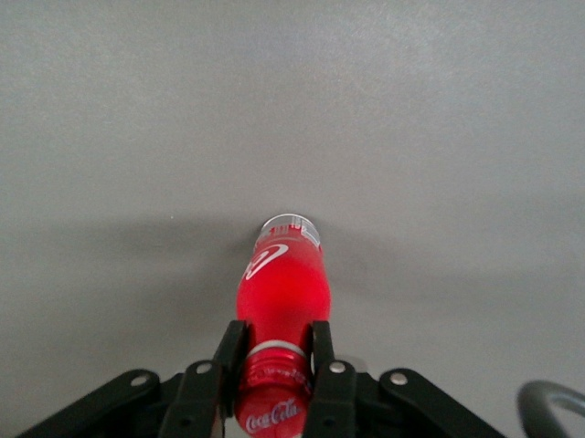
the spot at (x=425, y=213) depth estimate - 300 mm
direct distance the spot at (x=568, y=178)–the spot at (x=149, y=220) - 356 mm
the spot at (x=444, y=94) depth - 279 mm
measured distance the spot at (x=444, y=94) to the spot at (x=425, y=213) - 97 mm
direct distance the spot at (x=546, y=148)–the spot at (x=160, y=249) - 336 mm
